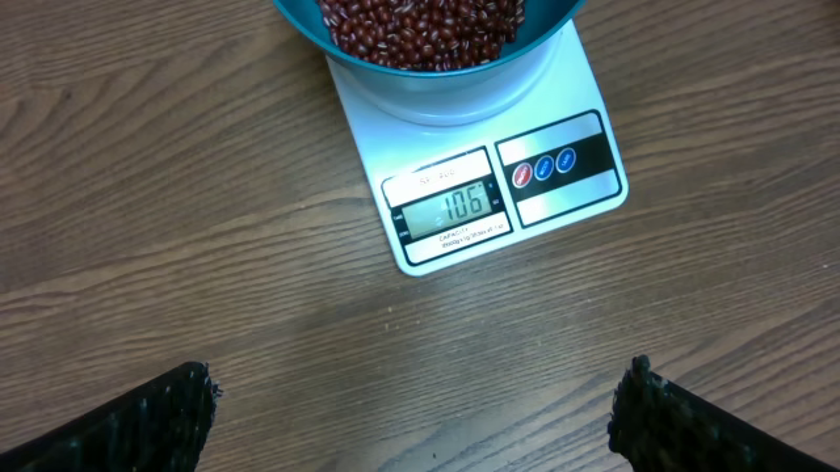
(1) For a two-finger grasp, how wide is the display located at (460, 205)? (in meters)
Solution: 0.021 meters
(2) How long do you think the display located at (460, 205) is? (in meters)
Solution: 0.050 meters
(3) Please compute the straight-line distance between the display located at (460, 205) and the white scale located at (482, 182). (in meters)
Solution: 0.019 meters
